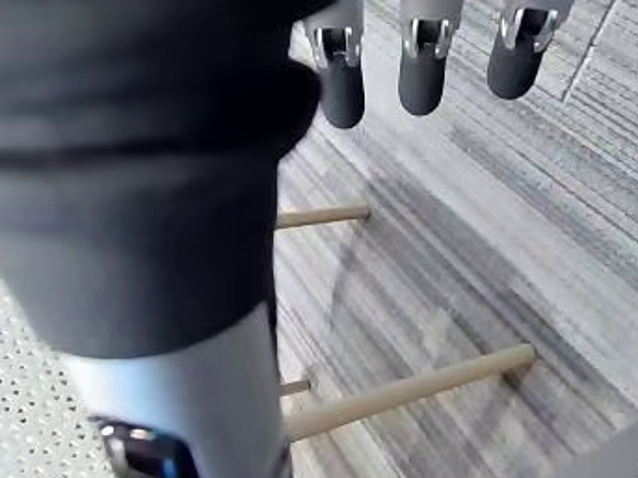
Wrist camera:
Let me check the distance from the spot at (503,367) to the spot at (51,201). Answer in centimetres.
65.9 cm
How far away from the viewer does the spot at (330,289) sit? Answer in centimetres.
104.9 cm
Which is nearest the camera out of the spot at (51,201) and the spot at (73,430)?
The spot at (51,201)
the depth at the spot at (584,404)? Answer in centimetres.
60.2 cm
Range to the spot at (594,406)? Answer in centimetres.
59.3 cm
